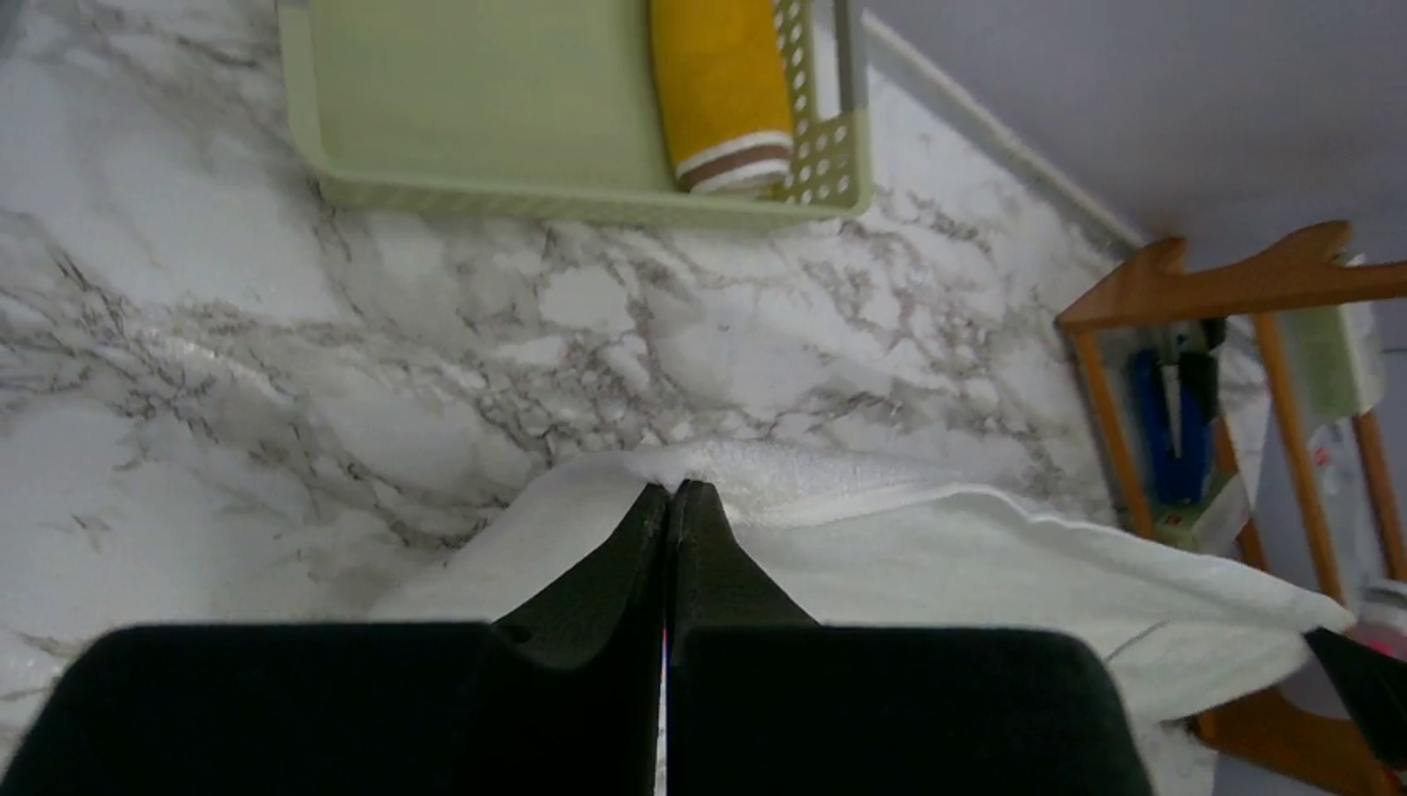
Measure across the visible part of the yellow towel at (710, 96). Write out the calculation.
True size ~ 7.3 cm
Edge pixels: (661, 104), (785, 84)
Size in pixels = sqrt((785 - 661)**2 + (104 - 84)**2) = 126 px
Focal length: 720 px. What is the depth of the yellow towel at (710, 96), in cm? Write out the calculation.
Depth = focal length * true size / size in pixels = 720 * 7.3 / 126 = 41.7 cm
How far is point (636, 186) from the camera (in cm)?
42.7
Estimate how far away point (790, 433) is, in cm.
49.0
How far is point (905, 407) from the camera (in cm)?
54.5
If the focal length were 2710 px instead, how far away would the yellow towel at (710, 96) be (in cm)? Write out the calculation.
Depth = focal length * true size / size in pixels = 2710 * 7.3 / 126 = 157.0 cm
